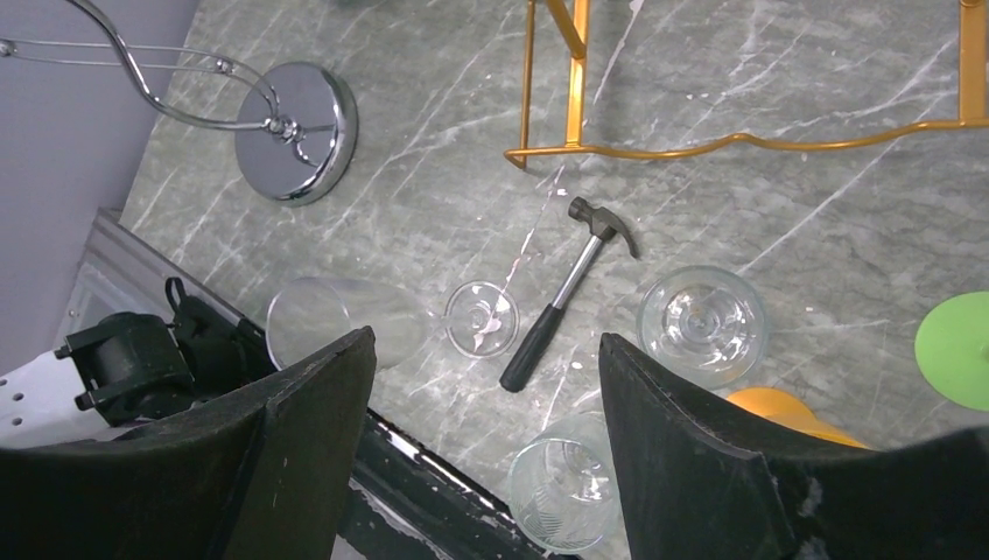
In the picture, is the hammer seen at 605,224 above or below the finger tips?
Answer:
above
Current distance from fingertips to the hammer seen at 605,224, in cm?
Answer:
26.2 centimeters
